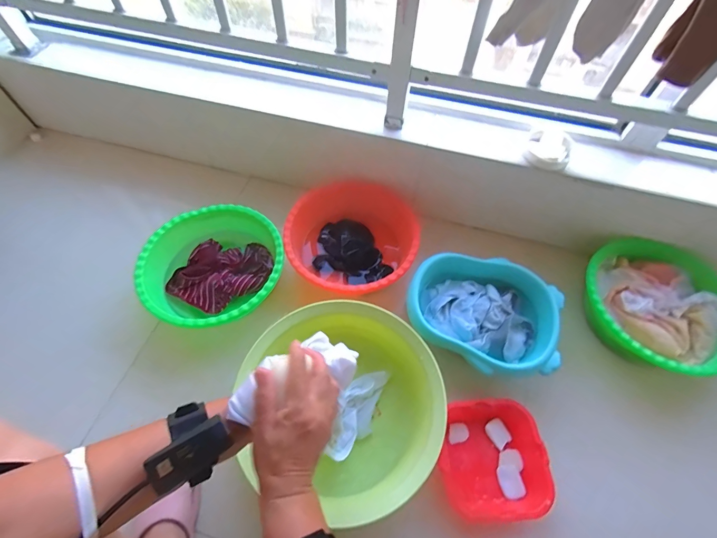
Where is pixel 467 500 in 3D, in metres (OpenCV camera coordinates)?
(0.188, 0.399, 0.601)

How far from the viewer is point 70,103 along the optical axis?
103.5 cm

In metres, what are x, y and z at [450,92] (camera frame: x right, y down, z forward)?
(0.215, -0.413, 0.815)

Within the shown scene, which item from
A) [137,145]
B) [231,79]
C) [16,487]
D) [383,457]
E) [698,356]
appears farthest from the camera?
[137,145]

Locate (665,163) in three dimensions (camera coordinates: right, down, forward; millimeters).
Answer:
(657, -225, 748)

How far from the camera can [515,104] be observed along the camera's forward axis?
810 millimetres

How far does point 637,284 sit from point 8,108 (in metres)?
1.77

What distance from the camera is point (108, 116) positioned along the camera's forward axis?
1058 mm

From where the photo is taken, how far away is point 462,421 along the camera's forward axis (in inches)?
26.47

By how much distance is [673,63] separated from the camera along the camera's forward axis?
0.56 m

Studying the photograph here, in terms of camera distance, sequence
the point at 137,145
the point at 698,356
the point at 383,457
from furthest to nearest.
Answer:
the point at 137,145 → the point at 698,356 → the point at 383,457

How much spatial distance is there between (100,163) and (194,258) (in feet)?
2.58

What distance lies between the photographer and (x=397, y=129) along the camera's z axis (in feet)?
2.60

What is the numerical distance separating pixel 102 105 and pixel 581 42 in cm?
120.8

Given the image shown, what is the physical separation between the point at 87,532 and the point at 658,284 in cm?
102.7

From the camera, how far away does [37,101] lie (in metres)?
1.04

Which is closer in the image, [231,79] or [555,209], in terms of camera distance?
[555,209]

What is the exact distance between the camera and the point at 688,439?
1.03 m

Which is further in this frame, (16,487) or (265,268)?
(265,268)

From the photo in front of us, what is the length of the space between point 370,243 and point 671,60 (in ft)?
2.03

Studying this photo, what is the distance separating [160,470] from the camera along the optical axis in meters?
0.30

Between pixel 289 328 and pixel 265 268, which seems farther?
pixel 265 268

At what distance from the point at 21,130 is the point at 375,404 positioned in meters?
1.35
